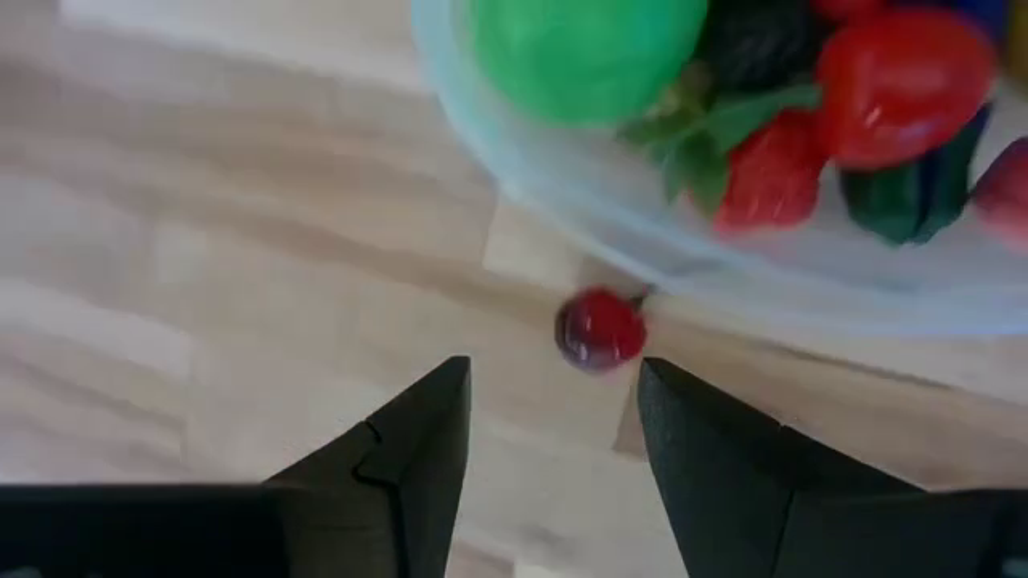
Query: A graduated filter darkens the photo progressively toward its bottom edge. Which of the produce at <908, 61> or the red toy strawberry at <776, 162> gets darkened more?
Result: the red toy strawberry
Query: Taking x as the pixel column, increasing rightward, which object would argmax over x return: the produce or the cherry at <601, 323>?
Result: the produce
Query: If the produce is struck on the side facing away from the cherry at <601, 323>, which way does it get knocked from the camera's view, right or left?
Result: left
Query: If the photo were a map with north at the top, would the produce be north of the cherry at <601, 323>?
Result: yes
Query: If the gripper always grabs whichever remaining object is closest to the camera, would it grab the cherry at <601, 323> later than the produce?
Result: yes
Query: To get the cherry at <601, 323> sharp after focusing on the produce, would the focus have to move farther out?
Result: yes
